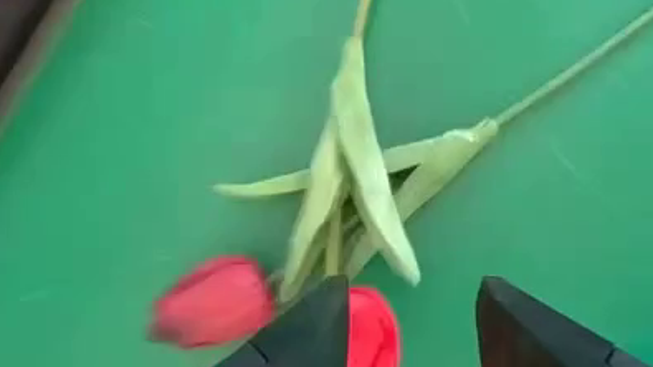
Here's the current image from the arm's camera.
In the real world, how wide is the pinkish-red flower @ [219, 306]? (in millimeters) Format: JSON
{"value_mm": 30}
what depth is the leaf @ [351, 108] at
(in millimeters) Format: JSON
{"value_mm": 212}
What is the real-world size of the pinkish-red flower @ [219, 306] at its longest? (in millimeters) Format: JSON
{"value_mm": 45}
